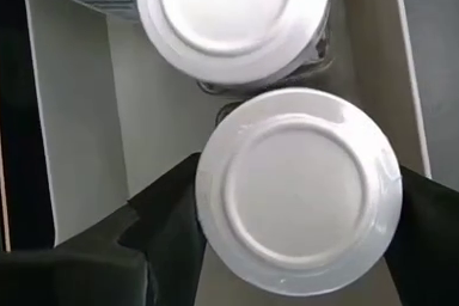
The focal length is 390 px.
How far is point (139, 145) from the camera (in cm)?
21.0
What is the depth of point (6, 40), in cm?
22.3
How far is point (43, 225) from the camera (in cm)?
22.3
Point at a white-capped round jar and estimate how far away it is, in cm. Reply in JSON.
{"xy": [299, 176], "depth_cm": 8.3}
